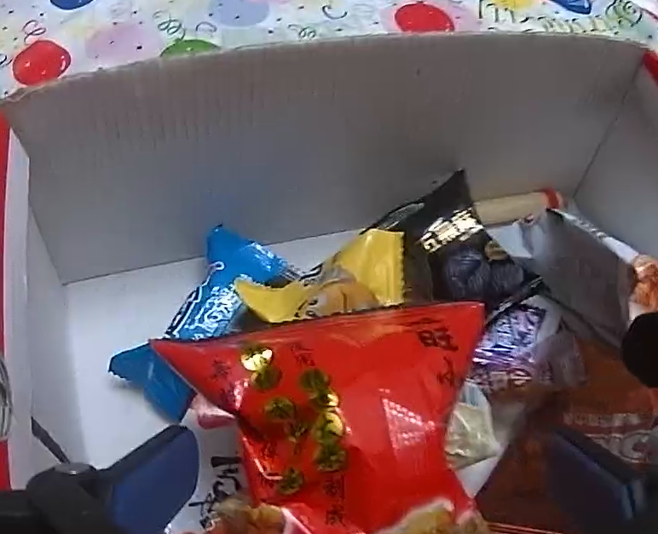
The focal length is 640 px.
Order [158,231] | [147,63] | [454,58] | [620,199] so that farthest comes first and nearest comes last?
[620,199] → [158,231] → [454,58] → [147,63]

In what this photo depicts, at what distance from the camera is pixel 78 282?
0.278 meters

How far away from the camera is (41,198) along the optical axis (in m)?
0.234

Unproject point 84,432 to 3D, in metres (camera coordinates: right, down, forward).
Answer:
(-0.100, 0.066, 0.240)

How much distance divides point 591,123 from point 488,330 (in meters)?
0.119

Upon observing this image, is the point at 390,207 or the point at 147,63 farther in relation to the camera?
the point at 390,207

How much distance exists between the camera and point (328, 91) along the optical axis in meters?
0.240

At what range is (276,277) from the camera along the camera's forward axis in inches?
10.28

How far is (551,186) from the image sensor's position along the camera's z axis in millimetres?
326

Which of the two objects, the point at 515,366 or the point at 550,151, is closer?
the point at 515,366

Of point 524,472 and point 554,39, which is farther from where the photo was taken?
point 554,39

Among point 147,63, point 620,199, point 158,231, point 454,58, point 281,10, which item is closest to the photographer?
point 147,63

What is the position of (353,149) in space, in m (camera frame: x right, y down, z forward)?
(0.010, -0.050, 0.268)

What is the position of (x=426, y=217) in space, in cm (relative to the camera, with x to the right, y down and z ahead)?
(4.3, -2.2, 27.6)

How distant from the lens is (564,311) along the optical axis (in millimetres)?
272

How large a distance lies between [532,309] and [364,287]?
102mm

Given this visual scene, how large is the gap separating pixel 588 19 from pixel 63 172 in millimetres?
428

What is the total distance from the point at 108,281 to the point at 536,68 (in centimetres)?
21.4

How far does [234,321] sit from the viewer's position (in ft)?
0.769

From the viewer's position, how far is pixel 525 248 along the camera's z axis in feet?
0.953

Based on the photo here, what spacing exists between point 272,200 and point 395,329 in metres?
0.114

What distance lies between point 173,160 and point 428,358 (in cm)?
13.1

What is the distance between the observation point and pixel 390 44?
0.756 feet
